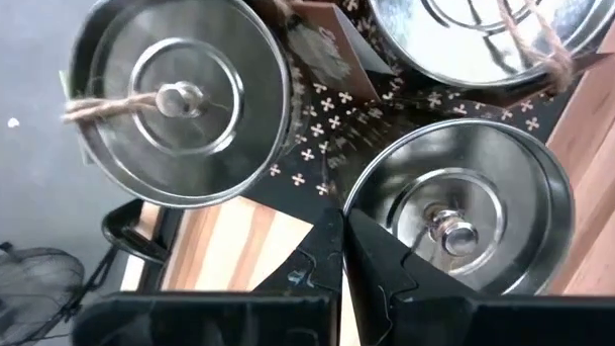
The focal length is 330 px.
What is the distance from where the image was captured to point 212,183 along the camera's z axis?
117 mm

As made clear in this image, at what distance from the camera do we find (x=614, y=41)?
292 mm

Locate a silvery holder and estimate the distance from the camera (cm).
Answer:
[457,217], 11.3 cm

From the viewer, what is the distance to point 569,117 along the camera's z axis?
0.309 meters

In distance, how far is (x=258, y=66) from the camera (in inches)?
4.27

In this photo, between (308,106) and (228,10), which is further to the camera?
(308,106)

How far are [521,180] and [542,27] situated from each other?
51 millimetres

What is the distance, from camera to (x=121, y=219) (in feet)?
1.178

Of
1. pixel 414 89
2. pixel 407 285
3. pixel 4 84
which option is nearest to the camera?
pixel 407 285

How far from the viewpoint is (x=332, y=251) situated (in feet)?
0.246

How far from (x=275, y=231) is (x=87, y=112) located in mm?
268

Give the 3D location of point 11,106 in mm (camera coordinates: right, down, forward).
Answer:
(-1090, -244, 1214)

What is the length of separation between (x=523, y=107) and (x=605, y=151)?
0.697 feet

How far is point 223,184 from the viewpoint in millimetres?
116

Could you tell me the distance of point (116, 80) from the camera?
112 millimetres

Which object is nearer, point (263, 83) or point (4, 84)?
point (263, 83)

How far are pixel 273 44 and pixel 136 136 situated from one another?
0.059 meters

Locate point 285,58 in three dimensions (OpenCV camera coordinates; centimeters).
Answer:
(-0.7, -3.9, 11.1)
